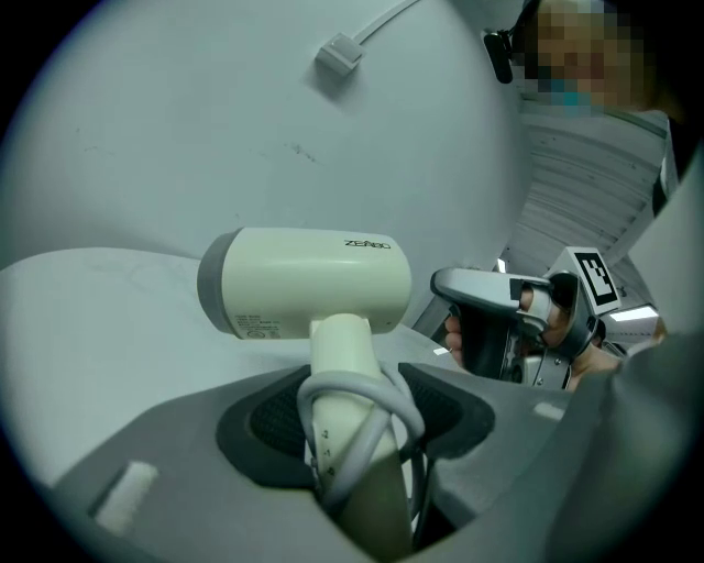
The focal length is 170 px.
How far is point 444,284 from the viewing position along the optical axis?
0.12 meters

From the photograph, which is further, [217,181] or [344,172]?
[344,172]

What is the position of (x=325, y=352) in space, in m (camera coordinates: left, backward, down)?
(0.014, -0.078, 0.035)

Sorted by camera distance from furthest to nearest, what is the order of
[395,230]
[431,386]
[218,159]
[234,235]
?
[395,230], [218,159], [234,235], [431,386]

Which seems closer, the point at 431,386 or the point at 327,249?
the point at 431,386

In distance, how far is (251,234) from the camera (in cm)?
9.2

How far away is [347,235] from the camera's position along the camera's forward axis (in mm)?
101

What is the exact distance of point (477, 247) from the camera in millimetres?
938

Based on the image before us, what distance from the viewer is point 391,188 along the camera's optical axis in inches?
17.24

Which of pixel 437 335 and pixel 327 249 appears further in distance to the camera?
pixel 437 335

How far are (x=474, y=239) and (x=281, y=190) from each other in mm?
1042

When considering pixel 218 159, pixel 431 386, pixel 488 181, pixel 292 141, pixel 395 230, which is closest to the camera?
pixel 431 386

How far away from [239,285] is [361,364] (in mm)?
77

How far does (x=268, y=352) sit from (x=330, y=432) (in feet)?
0.63

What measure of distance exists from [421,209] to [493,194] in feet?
2.28

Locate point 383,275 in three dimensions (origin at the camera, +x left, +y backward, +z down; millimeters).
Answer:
(-18, -95, -4)

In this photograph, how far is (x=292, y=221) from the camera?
35.4cm

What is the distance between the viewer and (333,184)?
0.36 meters

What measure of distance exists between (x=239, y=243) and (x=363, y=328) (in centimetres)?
8.9

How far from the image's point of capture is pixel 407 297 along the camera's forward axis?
0.10 meters

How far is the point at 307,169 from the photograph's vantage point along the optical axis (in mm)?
315

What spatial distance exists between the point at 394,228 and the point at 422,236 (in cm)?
16.6

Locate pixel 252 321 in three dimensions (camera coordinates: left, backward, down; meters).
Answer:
(0.059, -0.088, 0.024)
